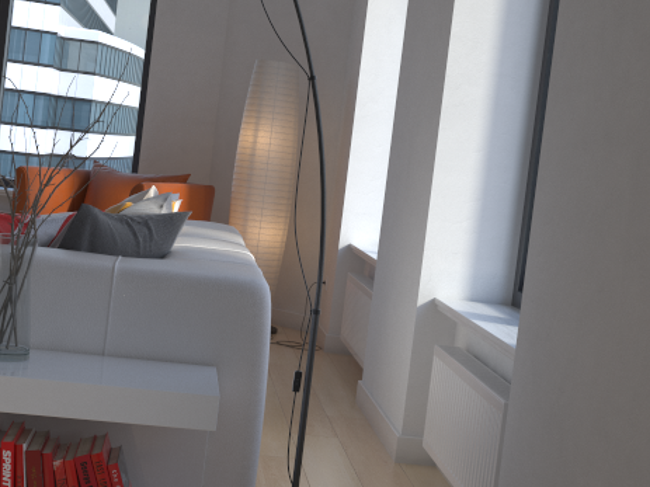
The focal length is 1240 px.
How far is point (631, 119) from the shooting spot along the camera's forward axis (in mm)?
2479

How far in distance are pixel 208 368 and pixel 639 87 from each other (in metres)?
1.27

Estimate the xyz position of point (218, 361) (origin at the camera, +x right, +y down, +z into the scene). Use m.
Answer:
(-0.27, 0.29, 3.13)

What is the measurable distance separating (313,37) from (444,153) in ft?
10.5

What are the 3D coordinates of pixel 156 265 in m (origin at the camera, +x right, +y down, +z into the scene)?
(-0.43, 0.06, 3.18)

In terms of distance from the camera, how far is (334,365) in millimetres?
6341

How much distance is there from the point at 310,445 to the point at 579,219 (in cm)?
207

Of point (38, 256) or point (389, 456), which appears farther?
point (389, 456)

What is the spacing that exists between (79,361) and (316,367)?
131 inches

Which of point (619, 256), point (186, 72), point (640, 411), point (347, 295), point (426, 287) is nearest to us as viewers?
point (640, 411)

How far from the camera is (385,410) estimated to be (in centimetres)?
481

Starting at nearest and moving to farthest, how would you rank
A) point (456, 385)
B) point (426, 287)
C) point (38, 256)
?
point (38, 256) < point (456, 385) < point (426, 287)

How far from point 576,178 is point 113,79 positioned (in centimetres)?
590

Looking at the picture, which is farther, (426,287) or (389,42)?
(389,42)

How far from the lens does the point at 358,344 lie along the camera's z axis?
5923 millimetres

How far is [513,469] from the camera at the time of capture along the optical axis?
9.96 ft

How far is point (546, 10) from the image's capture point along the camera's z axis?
172 inches

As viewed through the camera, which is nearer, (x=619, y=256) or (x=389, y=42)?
(x=619, y=256)

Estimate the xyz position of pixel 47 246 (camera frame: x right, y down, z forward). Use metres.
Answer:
(-0.78, 0.01, 3.50)

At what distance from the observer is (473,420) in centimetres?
363

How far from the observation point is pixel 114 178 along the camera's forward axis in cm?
719

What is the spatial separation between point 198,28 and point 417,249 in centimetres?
377

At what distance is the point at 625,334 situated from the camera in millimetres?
2390
